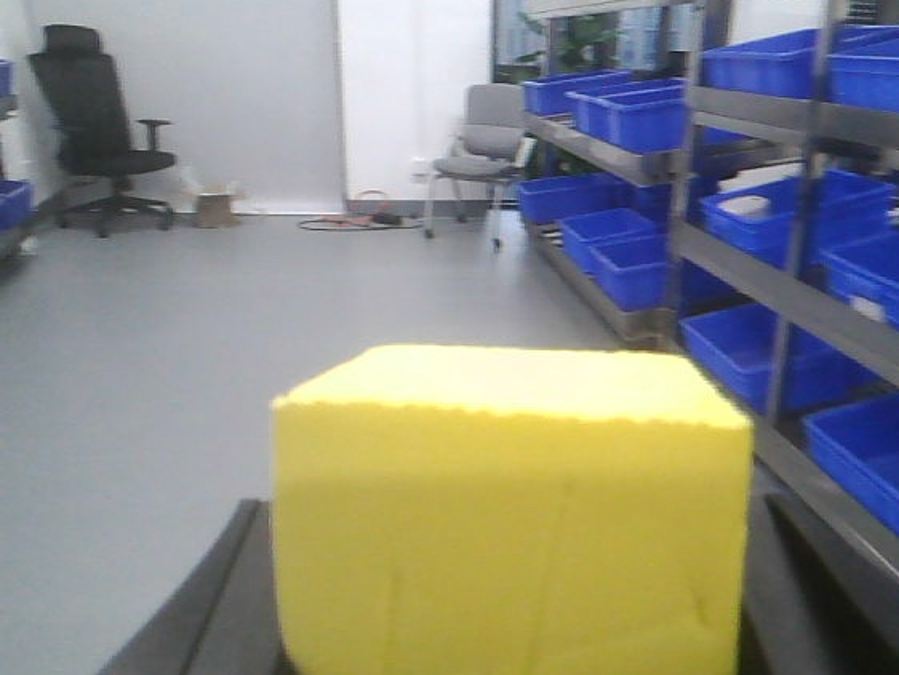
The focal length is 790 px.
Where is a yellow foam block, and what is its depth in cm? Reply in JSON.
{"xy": [512, 523], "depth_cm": 7.7}
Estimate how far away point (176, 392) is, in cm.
247.3
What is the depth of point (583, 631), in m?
0.079
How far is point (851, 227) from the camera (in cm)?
196.1
